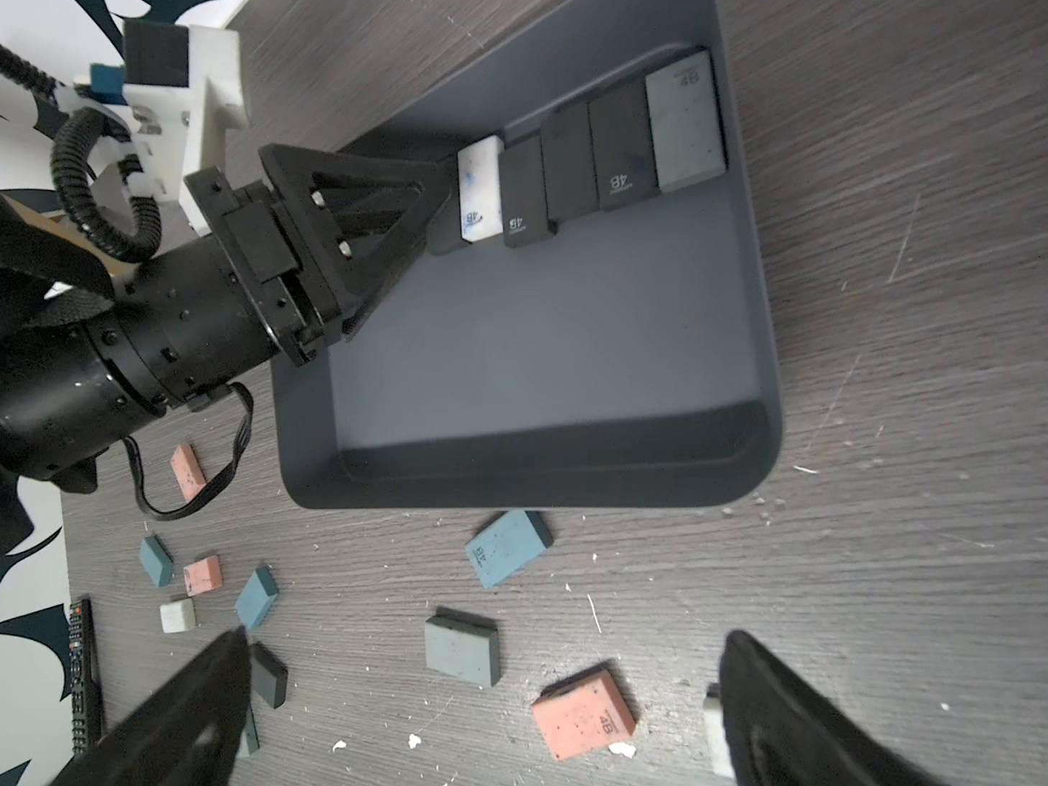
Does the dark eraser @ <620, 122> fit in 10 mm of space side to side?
No.
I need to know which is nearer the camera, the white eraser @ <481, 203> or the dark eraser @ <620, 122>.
dark eraser
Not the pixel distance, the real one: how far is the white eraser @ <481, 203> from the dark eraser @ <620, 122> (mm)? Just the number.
76
